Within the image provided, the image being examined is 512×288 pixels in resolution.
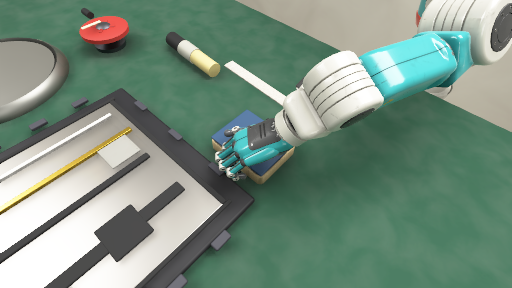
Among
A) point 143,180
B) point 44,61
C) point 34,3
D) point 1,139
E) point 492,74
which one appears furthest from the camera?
point 492,74

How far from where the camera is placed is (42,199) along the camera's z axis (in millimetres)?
352

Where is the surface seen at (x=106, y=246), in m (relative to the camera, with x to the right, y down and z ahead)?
(-0.170, 0.117, 0.315)

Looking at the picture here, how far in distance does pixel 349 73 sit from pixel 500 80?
1.485 metres

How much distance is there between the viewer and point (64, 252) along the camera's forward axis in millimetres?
314

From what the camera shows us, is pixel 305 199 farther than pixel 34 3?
No

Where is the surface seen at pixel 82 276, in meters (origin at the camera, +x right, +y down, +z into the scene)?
(-0.188, 0.143, 0.299)

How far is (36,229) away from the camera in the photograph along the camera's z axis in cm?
32.4

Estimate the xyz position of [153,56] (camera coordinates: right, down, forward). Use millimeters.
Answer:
(-207, -177, 559)

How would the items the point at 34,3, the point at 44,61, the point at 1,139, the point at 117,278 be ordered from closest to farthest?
the point at 117,278
the point at 1,139
the point at 44,61
the point at 34,3

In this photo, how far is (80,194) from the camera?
35.8 centimetres

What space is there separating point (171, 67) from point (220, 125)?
0.597 feet

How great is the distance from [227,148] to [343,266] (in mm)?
195

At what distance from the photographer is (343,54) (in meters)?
0.251

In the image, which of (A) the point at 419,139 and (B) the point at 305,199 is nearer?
(B) the point at 305,199

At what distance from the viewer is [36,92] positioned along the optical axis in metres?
0.460

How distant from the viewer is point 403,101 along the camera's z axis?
50.0cm

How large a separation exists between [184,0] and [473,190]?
0.723 meters

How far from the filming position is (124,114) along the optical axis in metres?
0.442

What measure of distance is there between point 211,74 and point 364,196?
336 millimetres

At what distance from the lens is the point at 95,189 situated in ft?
1.173

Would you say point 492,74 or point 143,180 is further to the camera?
point 492,74

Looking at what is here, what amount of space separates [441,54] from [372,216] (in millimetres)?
207
